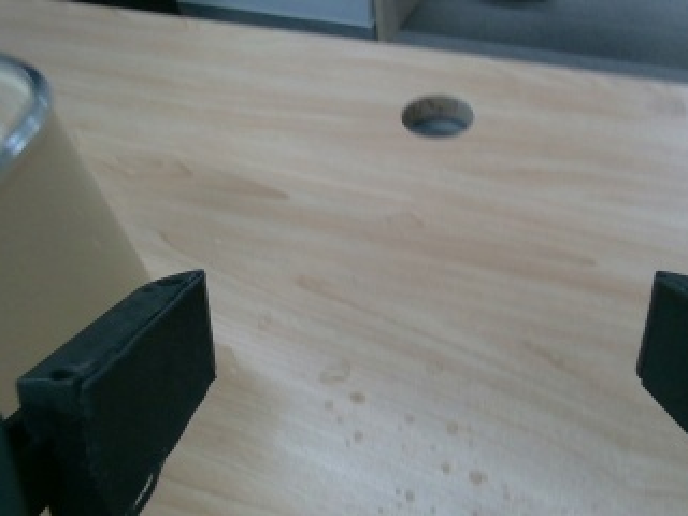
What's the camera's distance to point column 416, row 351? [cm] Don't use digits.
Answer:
Twenty-one centimetres.
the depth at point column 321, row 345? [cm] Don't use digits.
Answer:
Twenty-two centimetres.
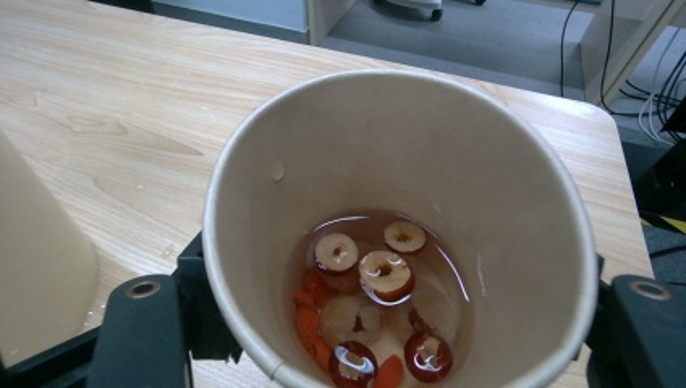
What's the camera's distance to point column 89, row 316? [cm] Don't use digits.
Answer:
Nineteen centimetres.
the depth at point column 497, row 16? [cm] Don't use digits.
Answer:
One hundred eighty centimetres.
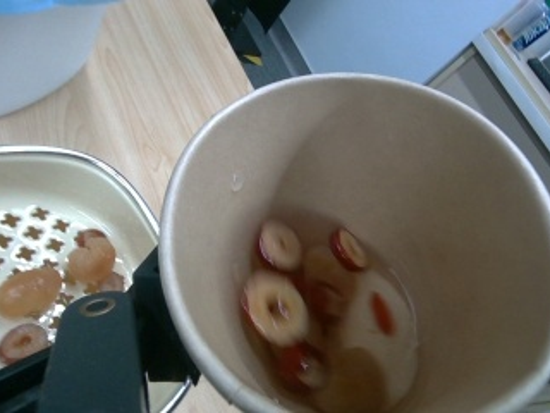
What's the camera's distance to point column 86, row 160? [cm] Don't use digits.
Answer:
Twenty centimetres.
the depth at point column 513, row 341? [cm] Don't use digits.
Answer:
Seven centimetres.
